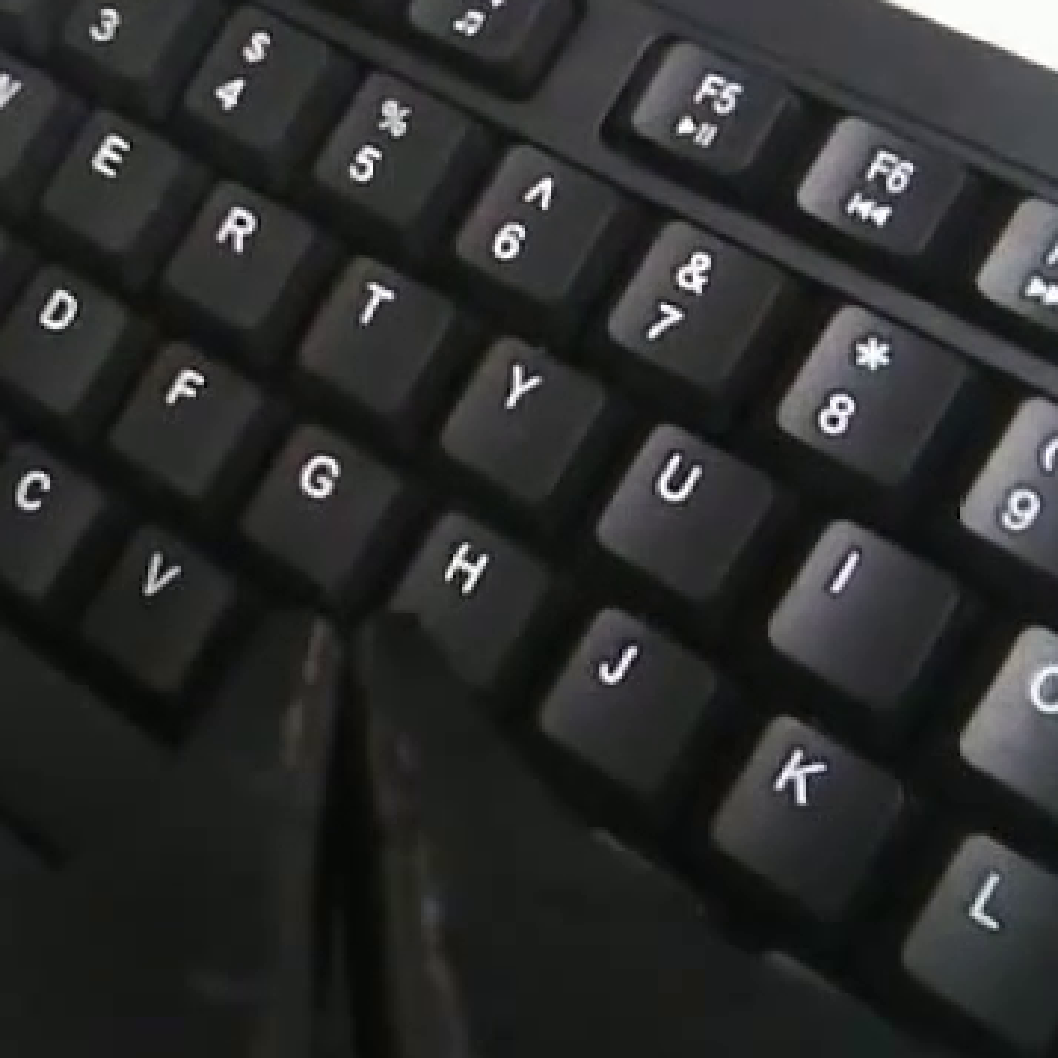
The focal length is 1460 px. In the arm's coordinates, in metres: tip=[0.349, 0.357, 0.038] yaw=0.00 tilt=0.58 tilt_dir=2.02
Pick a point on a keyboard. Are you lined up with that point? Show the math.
Keyboard: at (137, 197)
Going straight down, the gripper lands at: (418, 765)
Gap right in the image ≈ -0.035 m
Gap up in the image ≈ 0.063 m
Image right, in the arm's axes = (cos(yaw), sin(yaw)) = (cos(0.00), sin(0.00)) = (1.000, 0.000)
Image up, in the arm's axes = (-sin(yaw), cos(yaw)) = (0.000, 1.000)
Move = gap right × image right + gap up × image up = -0.035 × (1.000, 0.000) + 0.063 × (0.000, 1.000) = (-0.035, 0.063) m
Target = tip + move = (0.349, 0.357) + (-0.035, 0.063) = (0.314, 0.420) m
Distance to move = √((-0.035)² + 0.063²) = 0.072 m
Lined up (within 0.02 m)? 0.072 ≥ 0.02, so no
